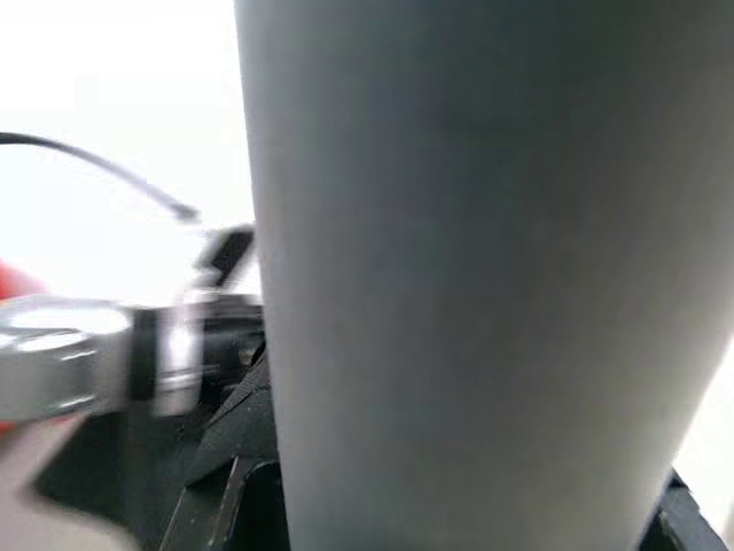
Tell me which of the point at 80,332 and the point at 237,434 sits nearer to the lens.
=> The point at 237,434 is the nearer one.
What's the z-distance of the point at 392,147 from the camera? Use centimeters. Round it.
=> I'd say 4 cm.
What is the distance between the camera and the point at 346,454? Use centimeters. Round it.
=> About 6 cm from the camera.
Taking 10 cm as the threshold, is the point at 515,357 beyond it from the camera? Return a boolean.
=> false
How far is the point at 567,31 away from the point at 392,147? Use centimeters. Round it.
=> approx 2 cm
